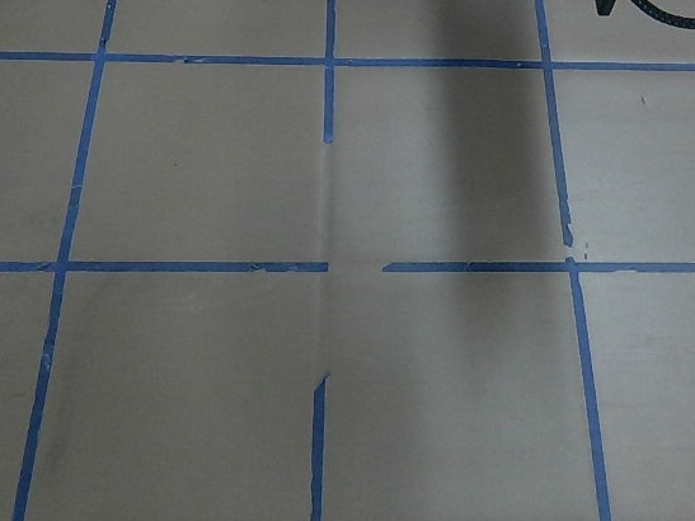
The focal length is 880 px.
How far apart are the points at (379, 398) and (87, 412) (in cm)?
25.6
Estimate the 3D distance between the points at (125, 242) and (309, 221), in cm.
17.9
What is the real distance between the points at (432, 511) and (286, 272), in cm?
25.1
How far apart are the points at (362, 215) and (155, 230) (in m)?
0.202
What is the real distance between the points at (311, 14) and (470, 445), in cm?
49.1
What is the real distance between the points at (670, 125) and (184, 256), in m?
0.523
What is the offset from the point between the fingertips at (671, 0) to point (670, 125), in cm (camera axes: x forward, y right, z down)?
37.2, 11.4, 7.7
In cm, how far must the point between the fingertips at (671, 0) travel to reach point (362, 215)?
40.4
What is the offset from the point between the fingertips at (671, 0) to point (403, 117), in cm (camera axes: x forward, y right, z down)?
36.2, -17.3, 6.9
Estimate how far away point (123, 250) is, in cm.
85.2
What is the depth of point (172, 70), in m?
0.954
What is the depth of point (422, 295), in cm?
84.1
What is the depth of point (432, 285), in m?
0.847
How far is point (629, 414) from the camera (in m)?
0.797
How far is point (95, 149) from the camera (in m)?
0.905
